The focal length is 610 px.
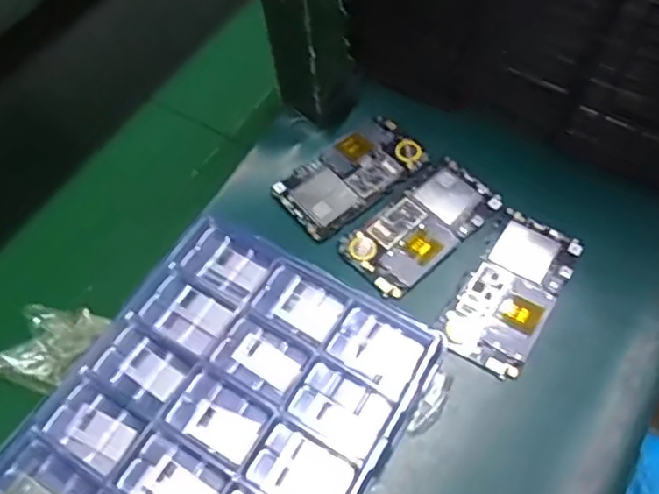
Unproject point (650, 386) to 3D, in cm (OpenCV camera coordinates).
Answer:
(21.2, 9.2, 40.2)

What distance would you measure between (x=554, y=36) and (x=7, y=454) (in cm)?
46.2

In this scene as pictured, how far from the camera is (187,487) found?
37.7 cm

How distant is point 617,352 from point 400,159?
22.4cm

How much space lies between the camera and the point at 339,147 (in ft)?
1.70

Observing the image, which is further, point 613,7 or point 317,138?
point 317,138

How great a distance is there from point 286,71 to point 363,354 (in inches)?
9.09

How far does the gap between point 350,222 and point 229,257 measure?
99 millimetres

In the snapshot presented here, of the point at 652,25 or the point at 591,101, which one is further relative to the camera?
the point at 591,101

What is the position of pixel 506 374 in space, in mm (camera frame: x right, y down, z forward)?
(122, 88, 418)

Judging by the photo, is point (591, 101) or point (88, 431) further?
point (591, 101)

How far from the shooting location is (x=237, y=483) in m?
0.38

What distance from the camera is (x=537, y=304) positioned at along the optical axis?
0.44 metres

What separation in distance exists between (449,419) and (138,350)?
218mm

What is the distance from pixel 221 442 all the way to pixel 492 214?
10.45 inches

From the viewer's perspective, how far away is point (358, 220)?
0.49 m

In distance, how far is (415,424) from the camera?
0.40m

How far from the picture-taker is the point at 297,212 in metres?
0.49

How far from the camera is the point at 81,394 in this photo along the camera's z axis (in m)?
0.41

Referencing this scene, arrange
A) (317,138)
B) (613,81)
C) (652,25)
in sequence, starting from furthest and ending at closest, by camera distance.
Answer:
1. (317,138)
2. (613,81)
3. (652,25)

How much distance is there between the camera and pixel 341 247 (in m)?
0.48

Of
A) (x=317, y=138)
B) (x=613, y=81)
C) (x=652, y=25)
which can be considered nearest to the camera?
(x=652, y=25)

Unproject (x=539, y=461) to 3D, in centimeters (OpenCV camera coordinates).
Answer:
(13.5, 13.8, 39.2)
